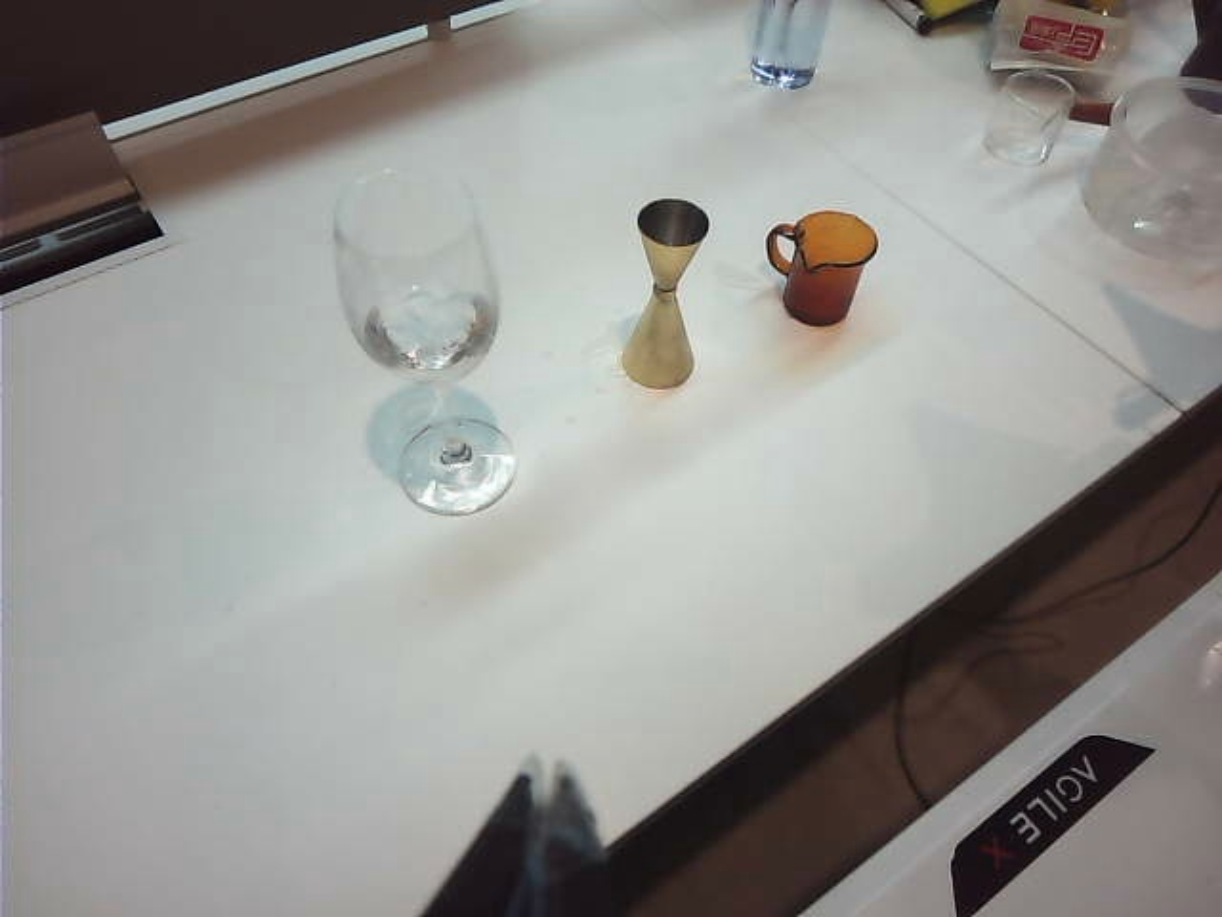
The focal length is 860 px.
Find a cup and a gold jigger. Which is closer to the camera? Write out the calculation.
Cup: pixel (833, 243), depth: about 61.7 cm
Gold jigger: pixel (673, 228), depth: about 52.6 cm
Depths: 52.6 < 61.7
Closer: gold jigger
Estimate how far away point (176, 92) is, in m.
0.730
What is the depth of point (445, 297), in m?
0.417
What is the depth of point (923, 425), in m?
0.596
